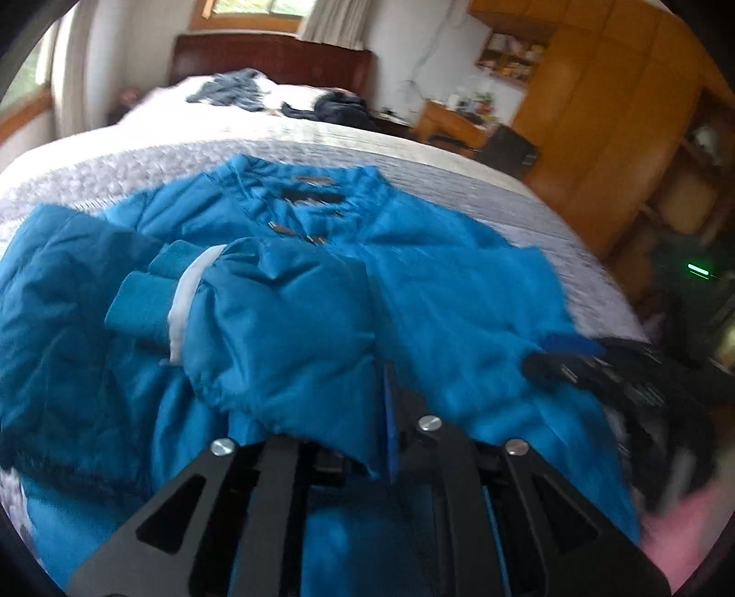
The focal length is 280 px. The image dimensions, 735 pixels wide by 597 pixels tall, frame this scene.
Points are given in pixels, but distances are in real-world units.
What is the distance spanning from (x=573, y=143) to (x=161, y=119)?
2413 mm

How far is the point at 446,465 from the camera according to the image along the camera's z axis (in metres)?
0.06

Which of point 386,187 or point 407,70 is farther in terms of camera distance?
point 407,70

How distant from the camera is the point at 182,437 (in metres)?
0.10

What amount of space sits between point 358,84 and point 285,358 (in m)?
2.79

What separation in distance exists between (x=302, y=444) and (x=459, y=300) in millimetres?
173

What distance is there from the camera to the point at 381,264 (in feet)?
0.72

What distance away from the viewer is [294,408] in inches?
3.15

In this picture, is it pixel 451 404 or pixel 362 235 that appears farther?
pixel 362 235

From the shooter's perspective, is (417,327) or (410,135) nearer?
(417,327)

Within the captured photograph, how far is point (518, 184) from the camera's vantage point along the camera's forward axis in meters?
0.71

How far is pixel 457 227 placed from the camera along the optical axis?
0.994 feet

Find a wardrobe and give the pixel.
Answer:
[597,115]

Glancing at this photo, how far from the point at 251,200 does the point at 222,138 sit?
0.708 ft

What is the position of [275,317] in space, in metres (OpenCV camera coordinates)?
(-0.034, 0.005, 0.099)

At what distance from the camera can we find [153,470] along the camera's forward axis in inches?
3.26

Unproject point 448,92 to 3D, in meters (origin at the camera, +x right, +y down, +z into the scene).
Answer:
(0.853, -2.241, 2.322)

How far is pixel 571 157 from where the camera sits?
1.21 m
